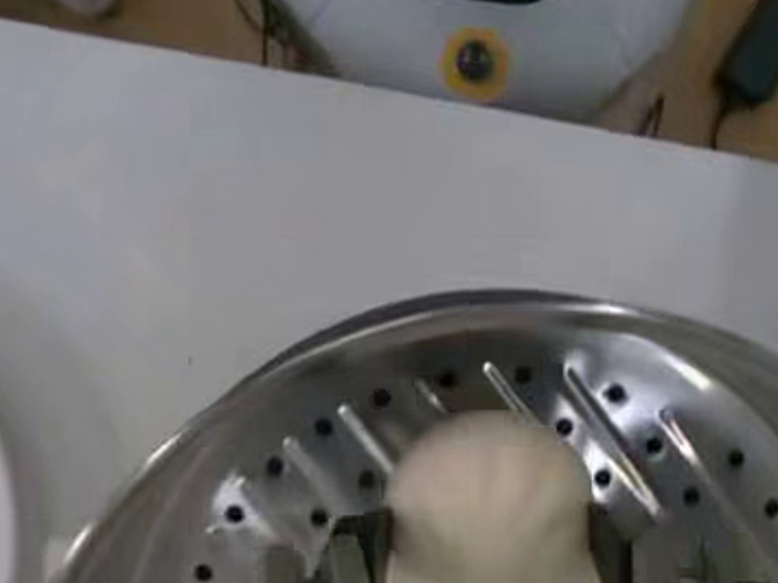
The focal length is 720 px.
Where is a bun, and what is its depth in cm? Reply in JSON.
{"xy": [492, 498], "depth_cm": 22.8}
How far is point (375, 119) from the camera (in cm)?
39.3
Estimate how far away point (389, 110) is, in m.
0.39
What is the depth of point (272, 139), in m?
0.39
